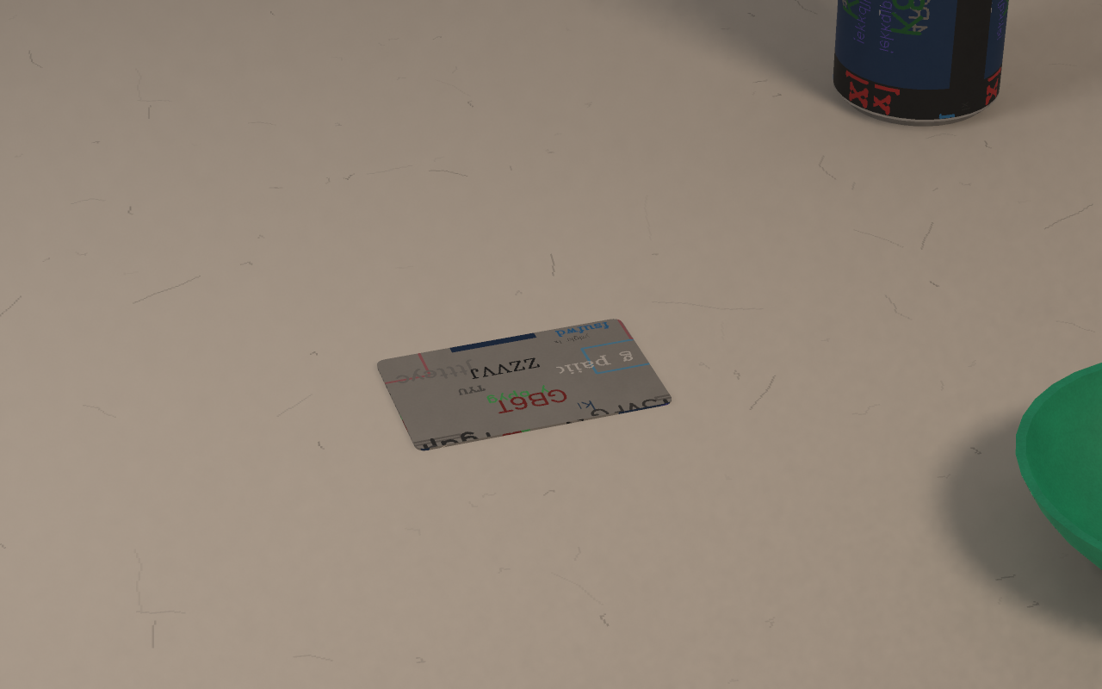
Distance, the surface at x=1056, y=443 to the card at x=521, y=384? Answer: 0.174 meters
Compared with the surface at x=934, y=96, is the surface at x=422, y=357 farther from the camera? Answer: No
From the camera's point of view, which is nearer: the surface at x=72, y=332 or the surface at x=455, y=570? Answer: The surface at x=455, y=570
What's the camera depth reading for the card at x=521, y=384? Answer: 0.776 meters
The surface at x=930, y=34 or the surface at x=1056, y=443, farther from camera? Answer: The surface at x=930, y=34
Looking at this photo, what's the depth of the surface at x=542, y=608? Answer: 0.680 meters
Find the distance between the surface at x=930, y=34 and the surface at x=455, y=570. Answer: 0.327 meters
